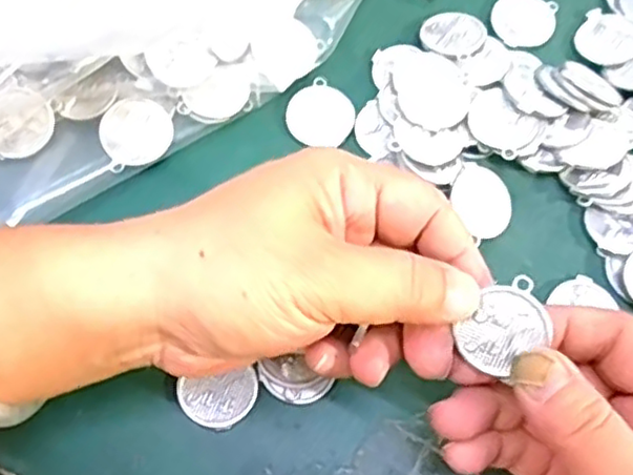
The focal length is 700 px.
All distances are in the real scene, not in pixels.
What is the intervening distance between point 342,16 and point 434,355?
173 mm

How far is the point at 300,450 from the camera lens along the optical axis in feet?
0.846

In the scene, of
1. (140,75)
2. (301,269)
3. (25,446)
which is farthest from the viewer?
(140,75)

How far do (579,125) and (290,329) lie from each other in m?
0.177

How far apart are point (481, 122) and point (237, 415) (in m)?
0.157

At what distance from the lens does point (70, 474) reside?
25.0 cm

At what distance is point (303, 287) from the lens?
0.645 feet

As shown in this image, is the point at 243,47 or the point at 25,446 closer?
the point at 25,446

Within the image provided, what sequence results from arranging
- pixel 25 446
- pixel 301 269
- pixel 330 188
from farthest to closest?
pixel 25 446
pixel 330 188
pixel 301 269

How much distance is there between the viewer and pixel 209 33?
298 mm

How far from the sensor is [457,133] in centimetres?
29.6

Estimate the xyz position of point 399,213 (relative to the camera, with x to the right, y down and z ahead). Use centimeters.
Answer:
(2.6, -0.8, 22.4)

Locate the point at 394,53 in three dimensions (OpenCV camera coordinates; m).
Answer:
(0.035, -0.084, 0.321)

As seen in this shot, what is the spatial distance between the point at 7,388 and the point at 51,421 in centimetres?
4.3

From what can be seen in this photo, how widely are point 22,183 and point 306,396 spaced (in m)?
0.146

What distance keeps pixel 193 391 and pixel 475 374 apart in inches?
4.06

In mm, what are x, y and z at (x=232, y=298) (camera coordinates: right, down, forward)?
(-23, 17, 195)

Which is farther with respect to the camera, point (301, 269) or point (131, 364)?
point (131, 364)

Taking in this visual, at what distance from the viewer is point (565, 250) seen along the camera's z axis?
0.293m

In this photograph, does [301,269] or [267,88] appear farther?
[267,88]

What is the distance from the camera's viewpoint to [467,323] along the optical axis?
0.743ft

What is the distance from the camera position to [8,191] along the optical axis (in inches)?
11.33

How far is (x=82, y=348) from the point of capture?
0.691 feet
